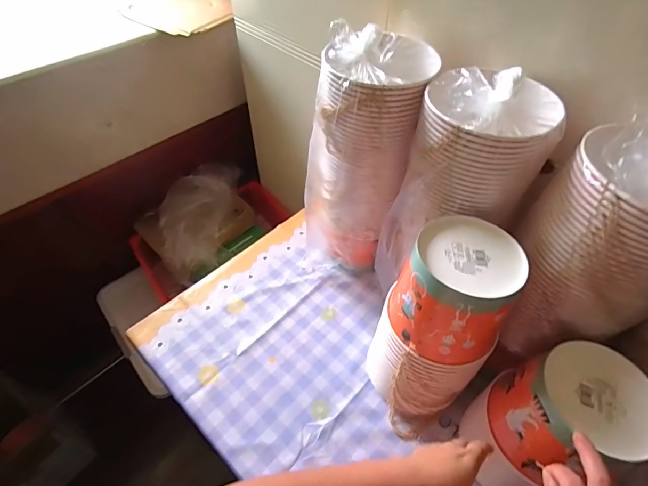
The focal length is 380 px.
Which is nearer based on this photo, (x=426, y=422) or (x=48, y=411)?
(x=426, y=422)

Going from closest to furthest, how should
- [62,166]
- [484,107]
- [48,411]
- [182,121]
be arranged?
[484,107]
[62,166]
[182,121]
[48,411]

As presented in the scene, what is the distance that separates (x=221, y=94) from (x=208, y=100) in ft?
0.172

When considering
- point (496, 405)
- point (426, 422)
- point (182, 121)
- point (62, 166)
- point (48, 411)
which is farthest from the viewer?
point (48, 411)

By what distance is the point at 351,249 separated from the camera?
77.3 cm

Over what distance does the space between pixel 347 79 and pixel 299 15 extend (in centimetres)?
78.5

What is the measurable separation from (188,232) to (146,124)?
325 mm

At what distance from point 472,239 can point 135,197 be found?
1014 millimetres

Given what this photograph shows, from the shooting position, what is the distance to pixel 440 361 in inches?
19.57

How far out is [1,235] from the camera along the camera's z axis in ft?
2.916

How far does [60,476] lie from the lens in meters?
1.064

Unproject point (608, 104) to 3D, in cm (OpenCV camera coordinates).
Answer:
(38.4, -18.7, 50.9)

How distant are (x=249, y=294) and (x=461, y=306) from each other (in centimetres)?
48.2

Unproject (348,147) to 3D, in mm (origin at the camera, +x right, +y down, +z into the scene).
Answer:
(37, -144, 572)

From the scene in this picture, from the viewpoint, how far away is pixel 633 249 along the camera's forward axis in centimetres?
38.4

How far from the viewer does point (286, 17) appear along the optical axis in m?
1.114

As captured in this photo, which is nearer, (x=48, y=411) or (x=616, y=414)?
(x=616, y=414)

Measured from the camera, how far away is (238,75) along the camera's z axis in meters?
1.202

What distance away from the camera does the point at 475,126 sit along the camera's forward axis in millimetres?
432

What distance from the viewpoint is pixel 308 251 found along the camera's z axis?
0.824 meters

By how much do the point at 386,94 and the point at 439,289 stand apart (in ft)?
0.873

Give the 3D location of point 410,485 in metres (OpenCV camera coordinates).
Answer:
(0.086, 0.242, 0.377)

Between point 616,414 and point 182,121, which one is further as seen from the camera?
point 182,121
